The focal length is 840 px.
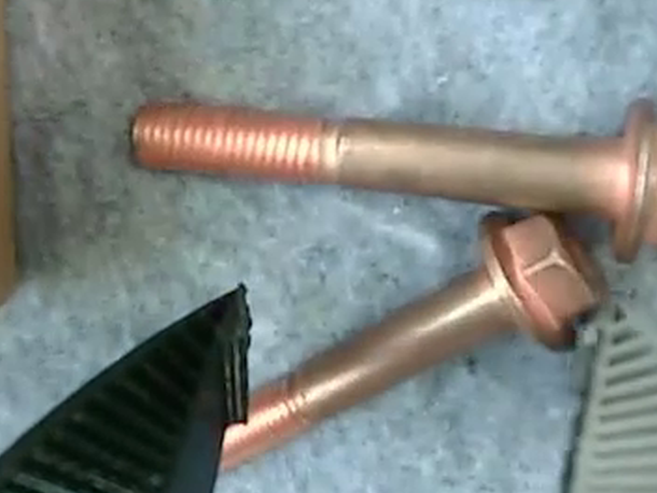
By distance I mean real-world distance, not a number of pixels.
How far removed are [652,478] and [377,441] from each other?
59 millimetres

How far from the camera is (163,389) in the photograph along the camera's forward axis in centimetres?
10.5

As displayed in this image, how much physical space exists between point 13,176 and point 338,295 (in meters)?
0.057

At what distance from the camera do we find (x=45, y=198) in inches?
5.30

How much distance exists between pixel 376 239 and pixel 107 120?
0.045m

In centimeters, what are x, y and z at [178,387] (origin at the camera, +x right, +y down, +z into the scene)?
(-1.9, 1.7, 10.6)

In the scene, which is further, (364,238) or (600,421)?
(364,238)

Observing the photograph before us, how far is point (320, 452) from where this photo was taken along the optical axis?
0.144m

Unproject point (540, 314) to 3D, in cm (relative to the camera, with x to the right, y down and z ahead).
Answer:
(3.0, 0.9, 12.1)

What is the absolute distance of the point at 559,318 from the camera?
121 mm

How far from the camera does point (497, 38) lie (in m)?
0.111

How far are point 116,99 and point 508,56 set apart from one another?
0.189 ft

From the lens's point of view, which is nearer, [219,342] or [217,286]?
[219,342]

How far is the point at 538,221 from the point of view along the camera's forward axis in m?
0.118

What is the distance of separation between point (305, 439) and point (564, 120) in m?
0.068

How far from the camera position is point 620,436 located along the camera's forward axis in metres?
0.094

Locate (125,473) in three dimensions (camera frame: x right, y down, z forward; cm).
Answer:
(-2.2, 2.4, 9.3)

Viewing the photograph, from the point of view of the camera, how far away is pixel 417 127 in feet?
0.386

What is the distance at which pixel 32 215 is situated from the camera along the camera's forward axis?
137 millimetres

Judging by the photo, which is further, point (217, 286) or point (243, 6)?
point (217, 286)

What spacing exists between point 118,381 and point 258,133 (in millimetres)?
40
